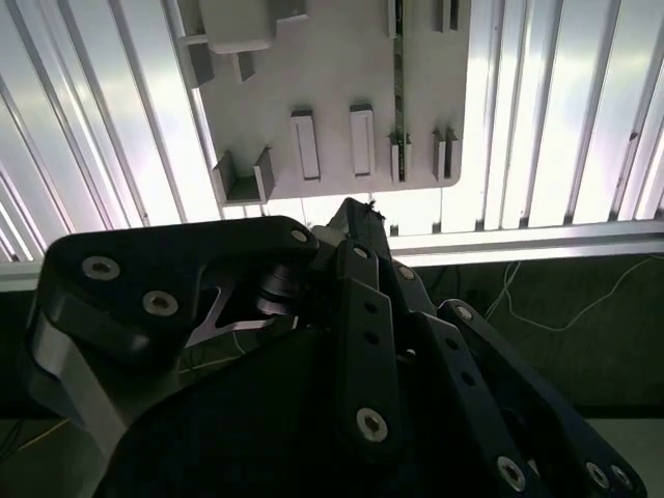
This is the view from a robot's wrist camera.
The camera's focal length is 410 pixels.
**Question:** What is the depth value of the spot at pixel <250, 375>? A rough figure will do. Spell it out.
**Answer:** Seven centimetres

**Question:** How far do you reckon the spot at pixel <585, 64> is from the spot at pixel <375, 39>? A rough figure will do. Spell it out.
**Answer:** Sixteen centimetres

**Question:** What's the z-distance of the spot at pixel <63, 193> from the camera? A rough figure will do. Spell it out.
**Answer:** Thirty-nine centimetres

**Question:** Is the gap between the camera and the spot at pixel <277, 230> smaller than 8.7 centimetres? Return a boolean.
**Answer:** False

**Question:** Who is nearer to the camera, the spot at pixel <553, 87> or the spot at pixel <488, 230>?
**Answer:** The spot at pixel <553, 87>

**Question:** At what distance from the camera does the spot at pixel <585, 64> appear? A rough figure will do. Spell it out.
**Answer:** Thirty-one centimetres

